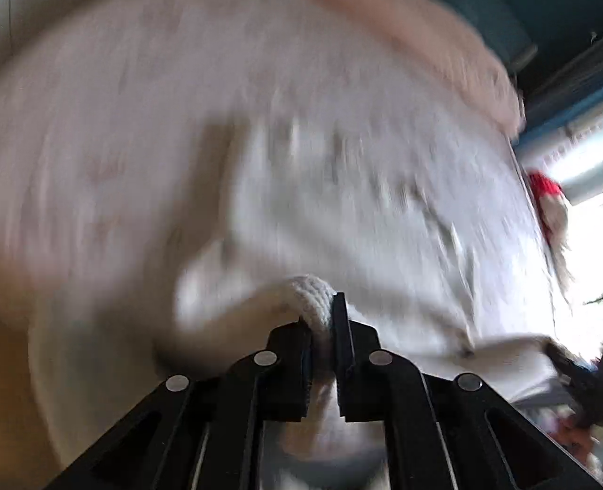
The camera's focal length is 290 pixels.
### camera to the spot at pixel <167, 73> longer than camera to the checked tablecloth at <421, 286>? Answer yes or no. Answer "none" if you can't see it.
none

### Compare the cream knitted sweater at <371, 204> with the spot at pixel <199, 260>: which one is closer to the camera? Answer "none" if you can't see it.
The spot at pixel <199, 260>.

